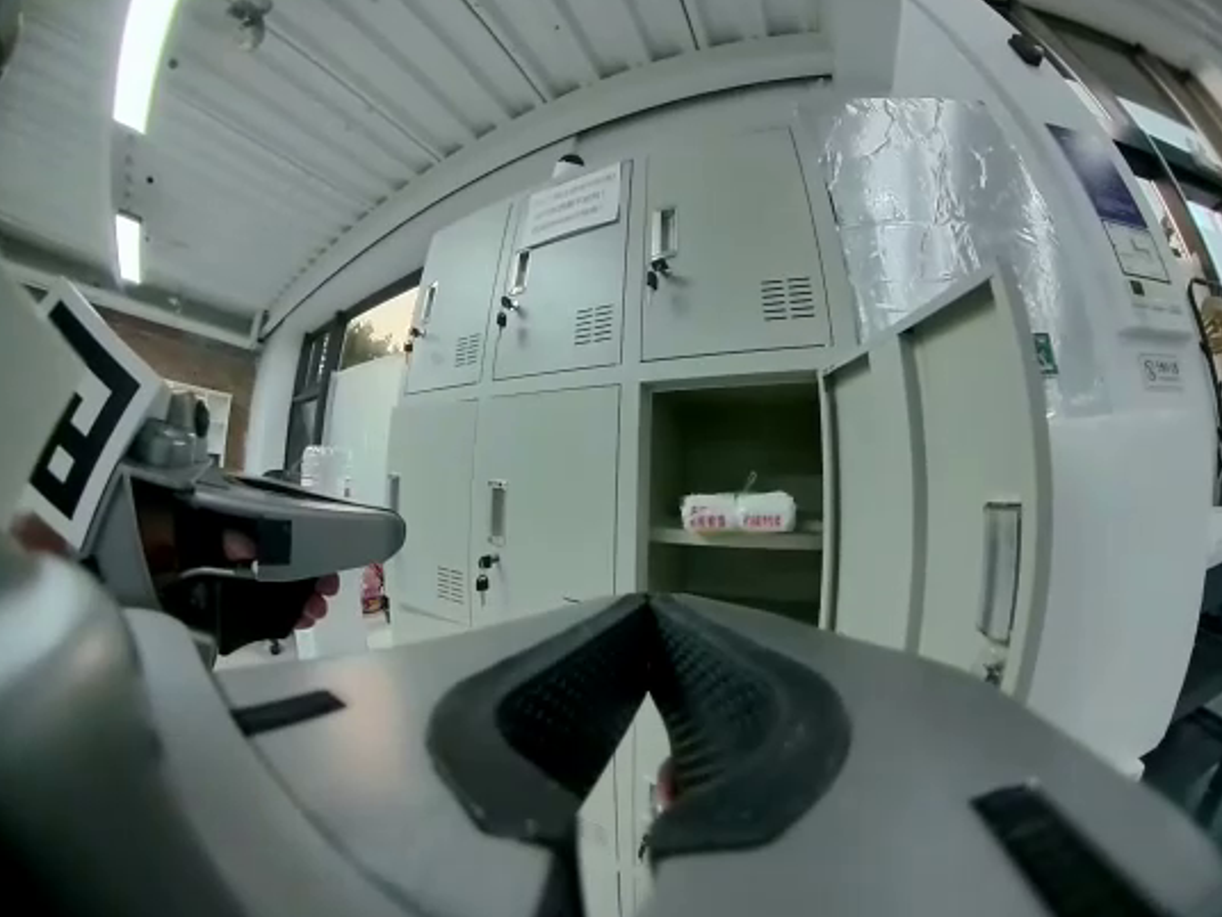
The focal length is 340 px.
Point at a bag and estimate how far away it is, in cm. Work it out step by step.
Location: (748, 509)
Edges: (680, 512), (794, 512)
Span in the image = 794 − 680 = 114 px
Actual span ≈ 14.3 cm
Depth = focal length × actual span / span in the image = 340 × 14.3 / 114 = 42.6 cm
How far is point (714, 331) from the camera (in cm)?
45.6
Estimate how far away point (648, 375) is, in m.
0.476
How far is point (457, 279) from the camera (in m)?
0.670
